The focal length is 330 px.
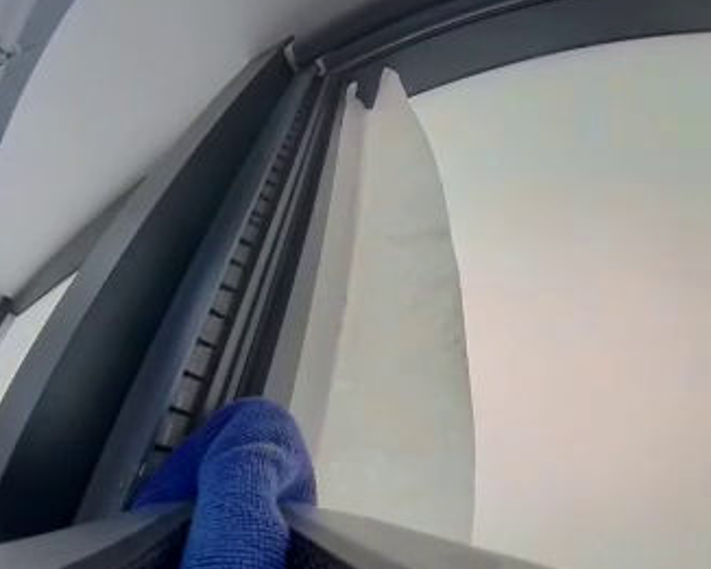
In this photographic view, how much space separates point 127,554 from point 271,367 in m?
0.09

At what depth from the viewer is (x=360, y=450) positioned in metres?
0.14

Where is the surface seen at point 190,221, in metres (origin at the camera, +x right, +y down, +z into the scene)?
(-0.082, -0.036, 0.158)

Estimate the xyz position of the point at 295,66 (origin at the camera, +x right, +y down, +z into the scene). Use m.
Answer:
(-0.048, -0.236, 0.335)

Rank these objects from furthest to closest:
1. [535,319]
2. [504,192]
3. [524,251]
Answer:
[504,192], [524,251], [535,319]

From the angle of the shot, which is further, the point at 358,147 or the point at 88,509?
the point at 358,147

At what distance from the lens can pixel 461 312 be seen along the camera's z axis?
17.5 cm

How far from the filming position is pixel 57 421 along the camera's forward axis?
76mm

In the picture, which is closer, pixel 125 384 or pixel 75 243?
pixel 125 384

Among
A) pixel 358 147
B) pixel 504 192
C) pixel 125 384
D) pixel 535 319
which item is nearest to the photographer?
pixel 125 384

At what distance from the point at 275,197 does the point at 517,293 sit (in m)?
0.13

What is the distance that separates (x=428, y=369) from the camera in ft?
0.53

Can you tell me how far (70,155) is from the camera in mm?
510

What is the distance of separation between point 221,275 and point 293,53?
31.8 cm

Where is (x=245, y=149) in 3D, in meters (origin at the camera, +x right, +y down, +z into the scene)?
(-0.069, -0.095, 0.216)

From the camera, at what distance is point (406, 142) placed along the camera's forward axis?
30.2 centimetres

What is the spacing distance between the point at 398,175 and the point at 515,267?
0.13m

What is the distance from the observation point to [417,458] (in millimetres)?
133

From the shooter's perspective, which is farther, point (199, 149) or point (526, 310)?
point (199, 149)

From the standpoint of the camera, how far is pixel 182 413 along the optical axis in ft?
0.31

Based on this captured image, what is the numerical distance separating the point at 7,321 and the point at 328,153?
1.71 metres

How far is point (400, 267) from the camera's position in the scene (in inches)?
8.33

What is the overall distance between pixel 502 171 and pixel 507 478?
192 millimetres
